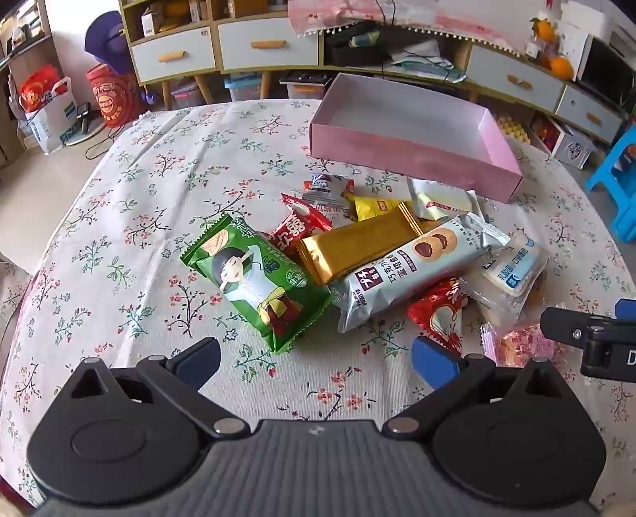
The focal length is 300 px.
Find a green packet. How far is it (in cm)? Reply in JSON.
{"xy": [254, 286], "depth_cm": 18.5}
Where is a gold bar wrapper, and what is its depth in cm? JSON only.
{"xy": [358, 247], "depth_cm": 21.7}
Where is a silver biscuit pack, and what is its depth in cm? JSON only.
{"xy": [413, 271], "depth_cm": 19.5}
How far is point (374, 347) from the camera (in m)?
0.204
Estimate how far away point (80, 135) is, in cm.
107.5
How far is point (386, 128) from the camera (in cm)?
37.6
